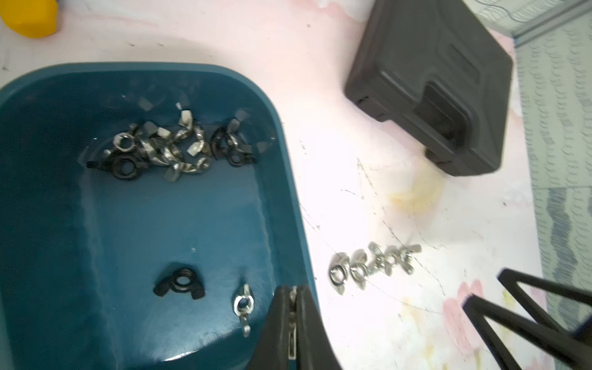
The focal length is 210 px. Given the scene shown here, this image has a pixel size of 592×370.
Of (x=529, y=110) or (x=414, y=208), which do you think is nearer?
(x=414, y=208)

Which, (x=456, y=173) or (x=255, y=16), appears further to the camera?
(x=456, y=173)

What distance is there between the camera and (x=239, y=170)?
0.210m

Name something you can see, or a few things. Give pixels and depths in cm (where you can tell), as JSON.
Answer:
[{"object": "wing nut", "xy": [291, 332]}, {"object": "storage box", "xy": [285, 172], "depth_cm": 16.5}]

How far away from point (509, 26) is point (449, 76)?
40.5 cm

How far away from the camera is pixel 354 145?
0.894 ft

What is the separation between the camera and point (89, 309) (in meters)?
0.155

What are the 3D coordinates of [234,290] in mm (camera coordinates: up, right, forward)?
(-99, -56, 200)

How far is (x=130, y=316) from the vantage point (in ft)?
0.555

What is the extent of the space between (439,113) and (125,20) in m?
0.349

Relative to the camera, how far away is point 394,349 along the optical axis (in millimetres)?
266

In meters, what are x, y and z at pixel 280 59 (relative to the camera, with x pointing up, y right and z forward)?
(0.134, -0.014, 0.244)

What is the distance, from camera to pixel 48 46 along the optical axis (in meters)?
0.166

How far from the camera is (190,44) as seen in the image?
0.208 m

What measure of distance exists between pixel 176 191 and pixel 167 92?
0.266ft

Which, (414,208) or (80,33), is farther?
(414,208)

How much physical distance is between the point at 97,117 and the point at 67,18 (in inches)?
3.81

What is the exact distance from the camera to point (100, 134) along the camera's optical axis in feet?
0.545
